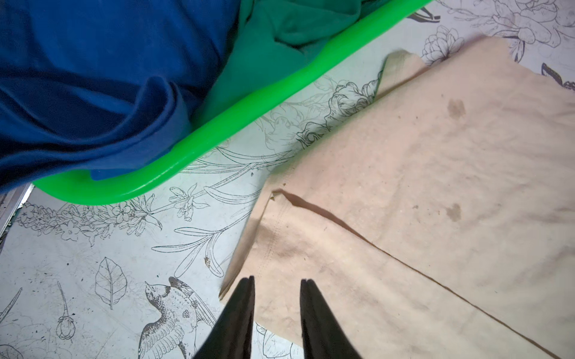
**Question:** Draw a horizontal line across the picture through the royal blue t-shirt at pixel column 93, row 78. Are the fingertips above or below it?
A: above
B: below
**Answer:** B

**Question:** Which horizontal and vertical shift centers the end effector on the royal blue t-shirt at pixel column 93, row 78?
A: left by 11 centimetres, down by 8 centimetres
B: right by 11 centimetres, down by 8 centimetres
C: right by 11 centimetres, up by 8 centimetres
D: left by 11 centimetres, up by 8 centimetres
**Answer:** D

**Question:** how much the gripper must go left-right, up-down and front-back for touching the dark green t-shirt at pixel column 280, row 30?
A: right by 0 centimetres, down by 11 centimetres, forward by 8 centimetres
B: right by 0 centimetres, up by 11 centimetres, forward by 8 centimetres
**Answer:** B

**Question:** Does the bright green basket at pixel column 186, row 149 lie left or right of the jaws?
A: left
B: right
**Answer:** A

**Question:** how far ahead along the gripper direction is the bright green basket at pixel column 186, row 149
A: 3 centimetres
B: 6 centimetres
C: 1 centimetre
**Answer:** B

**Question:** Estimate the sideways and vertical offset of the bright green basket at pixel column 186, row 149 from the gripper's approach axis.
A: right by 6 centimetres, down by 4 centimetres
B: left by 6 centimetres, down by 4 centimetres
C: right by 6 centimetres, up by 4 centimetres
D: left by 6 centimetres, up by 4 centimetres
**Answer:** D

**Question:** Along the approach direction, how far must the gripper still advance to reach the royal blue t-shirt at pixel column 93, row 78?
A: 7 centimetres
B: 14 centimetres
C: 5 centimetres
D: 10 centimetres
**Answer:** A

